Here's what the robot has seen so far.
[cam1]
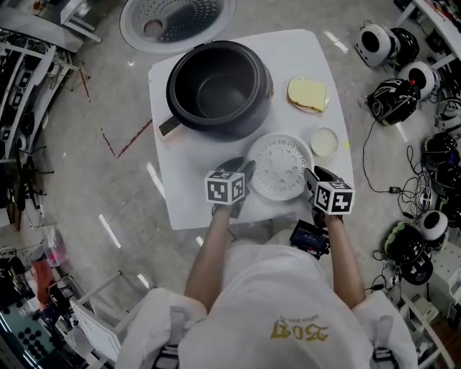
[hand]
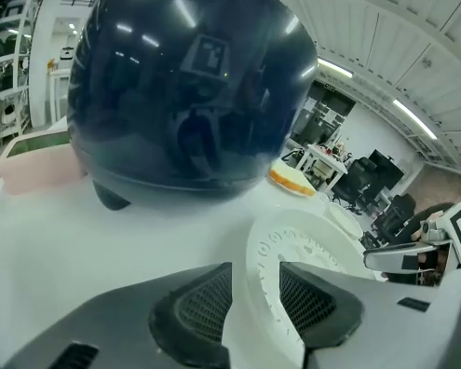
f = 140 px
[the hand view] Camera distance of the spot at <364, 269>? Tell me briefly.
Somewhere near 0.14 meters.
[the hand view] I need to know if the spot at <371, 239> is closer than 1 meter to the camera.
no
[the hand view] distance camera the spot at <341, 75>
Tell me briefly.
2.57 meters.
